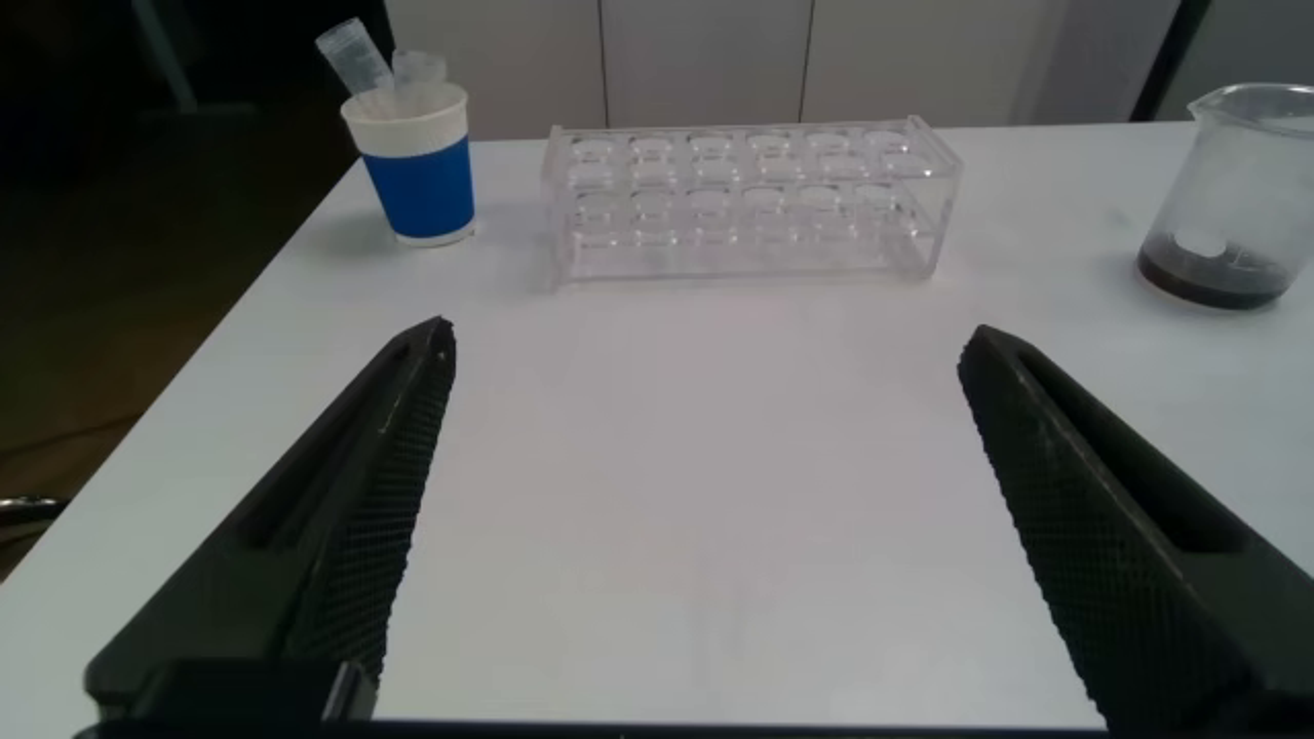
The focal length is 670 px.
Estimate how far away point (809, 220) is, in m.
0.402
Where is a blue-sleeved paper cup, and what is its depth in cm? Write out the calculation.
Position in the image: (413, 146)
Endpoints: (367, 172), (470, 162)
Size in the image = sqrt((470 - 367)^2 + (172 - 162)^2) = 103 px
Actual size: about 6.5 cm
Depth = focal length * actual size / size in the image = 670 * 6.5 / 103 = 42.3 cm
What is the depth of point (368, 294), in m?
0.421
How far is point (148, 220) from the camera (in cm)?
216.0
